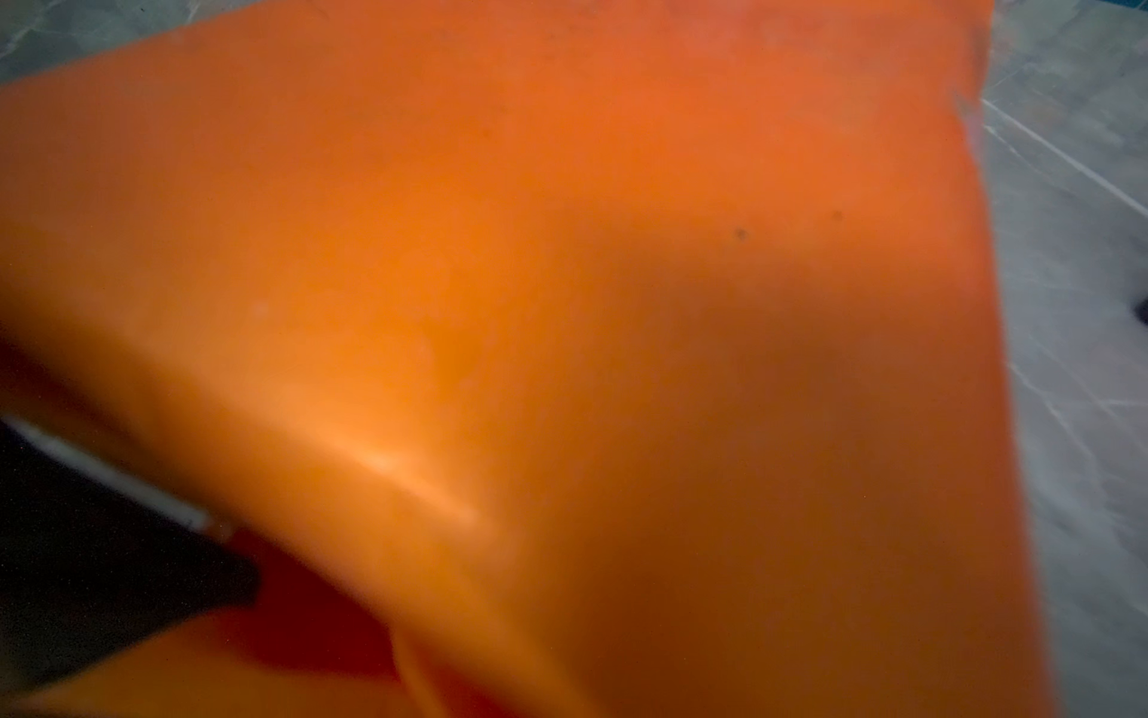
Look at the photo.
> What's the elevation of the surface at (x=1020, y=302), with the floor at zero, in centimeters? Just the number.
0.0
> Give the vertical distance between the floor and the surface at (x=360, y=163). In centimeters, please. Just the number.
8.0
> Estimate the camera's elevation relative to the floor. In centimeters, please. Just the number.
11.3
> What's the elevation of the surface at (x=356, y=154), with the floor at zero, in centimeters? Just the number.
8.1
